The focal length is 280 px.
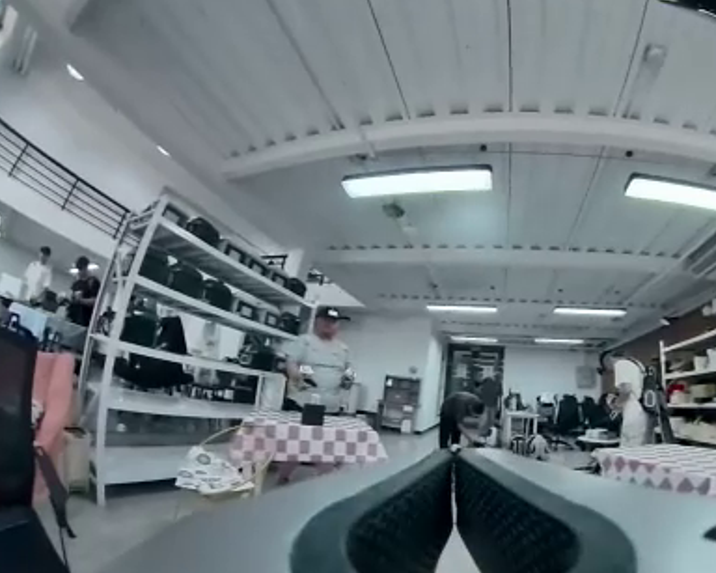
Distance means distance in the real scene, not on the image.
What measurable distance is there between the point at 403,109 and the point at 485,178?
2.549 feet

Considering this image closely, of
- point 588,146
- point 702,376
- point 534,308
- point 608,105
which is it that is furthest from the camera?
point 534,308

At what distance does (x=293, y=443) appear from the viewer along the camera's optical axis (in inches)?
62.86

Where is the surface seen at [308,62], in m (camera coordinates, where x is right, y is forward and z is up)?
(-0.412, 1.689, 1.468)

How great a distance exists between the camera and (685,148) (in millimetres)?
957

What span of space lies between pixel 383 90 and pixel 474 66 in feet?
2.070

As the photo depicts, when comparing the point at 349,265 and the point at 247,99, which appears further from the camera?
the point at 349,265

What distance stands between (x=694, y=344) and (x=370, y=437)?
407.9cm

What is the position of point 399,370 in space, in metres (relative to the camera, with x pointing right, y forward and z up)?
(0.813, 5.644, -1.735)

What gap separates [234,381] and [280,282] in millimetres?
1968

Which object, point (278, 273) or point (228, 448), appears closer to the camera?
point (228, 448)

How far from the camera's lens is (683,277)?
220.8cm

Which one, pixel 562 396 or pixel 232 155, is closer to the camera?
pixel 232 155

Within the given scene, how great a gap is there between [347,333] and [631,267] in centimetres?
553.0

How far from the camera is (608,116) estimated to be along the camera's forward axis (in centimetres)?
124.5

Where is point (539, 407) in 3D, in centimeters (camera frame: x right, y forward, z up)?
(358.1, 459.3, -251.7)

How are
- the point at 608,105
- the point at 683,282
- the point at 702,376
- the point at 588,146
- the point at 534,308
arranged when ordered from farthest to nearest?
the point at 534,308 → the point at 683,282 → the point at 702,376 → the point at 588,146 → the point at 608,105

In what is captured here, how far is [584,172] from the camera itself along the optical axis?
1746 millimetres

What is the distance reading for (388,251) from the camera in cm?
393.0

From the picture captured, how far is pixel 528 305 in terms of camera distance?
169.88 inches

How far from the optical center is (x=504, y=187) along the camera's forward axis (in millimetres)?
2262

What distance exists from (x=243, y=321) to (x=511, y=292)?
13.159ft

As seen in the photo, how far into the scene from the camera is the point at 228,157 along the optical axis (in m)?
2.837
